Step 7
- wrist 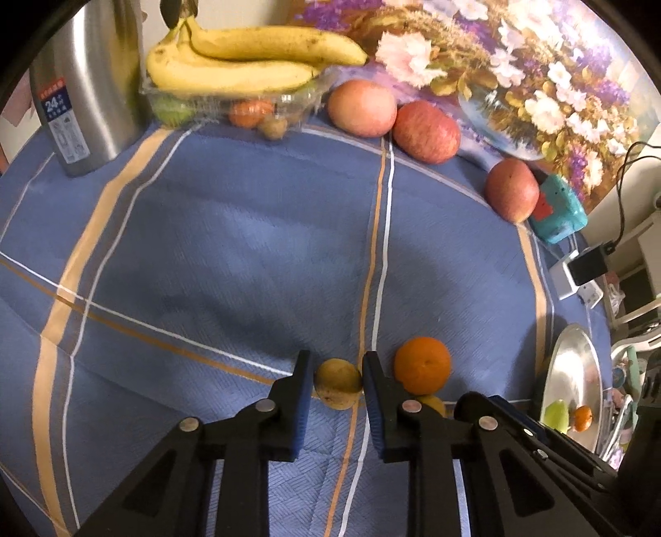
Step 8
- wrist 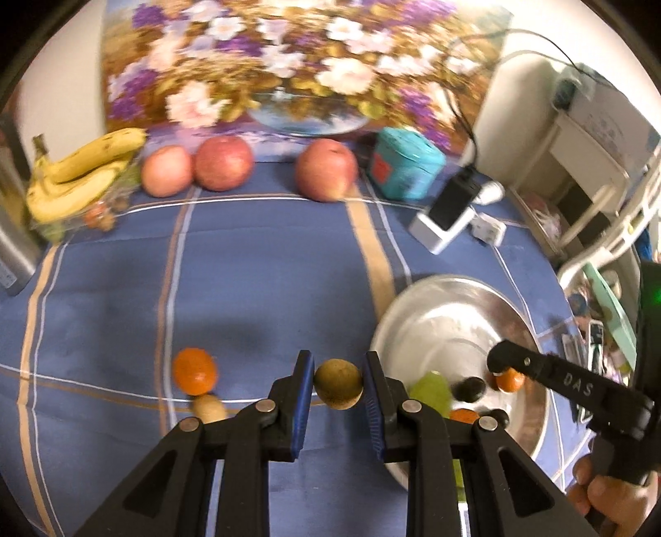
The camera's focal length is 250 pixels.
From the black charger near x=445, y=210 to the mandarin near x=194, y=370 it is 29.6 cm.
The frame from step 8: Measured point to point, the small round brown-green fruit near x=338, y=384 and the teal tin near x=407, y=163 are 27.7 cm apart.
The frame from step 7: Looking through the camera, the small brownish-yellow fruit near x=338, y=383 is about 11.4 cm away.
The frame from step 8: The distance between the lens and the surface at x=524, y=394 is 21.7 cm.
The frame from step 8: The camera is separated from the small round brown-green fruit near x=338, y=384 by 11.3 cm.
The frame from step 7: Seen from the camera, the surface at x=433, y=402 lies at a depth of 13.6 cm.
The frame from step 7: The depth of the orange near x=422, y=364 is 13.5 cm.
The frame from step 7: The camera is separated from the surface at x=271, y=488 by 11.0 cm.
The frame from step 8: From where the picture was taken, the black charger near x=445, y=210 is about 26.6 cm away.
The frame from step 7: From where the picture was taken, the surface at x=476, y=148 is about 27.2 cm away.
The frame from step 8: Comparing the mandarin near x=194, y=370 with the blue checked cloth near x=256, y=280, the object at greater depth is the blue checked cloth.
